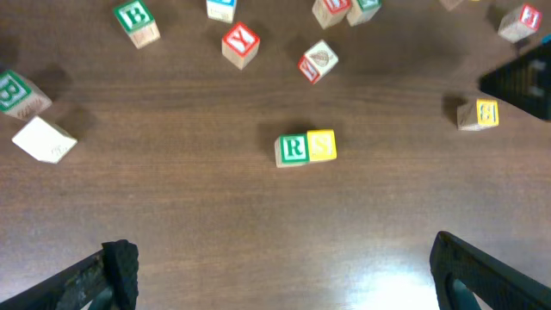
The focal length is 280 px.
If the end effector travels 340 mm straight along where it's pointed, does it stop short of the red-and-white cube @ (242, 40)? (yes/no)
No.
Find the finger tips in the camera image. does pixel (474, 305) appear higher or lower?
Lower.
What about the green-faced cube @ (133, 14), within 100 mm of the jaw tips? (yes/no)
No.
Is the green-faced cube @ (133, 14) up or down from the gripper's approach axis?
Up.
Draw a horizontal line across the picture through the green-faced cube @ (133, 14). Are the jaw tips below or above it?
Below.
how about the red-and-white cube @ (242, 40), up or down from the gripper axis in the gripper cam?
Up.
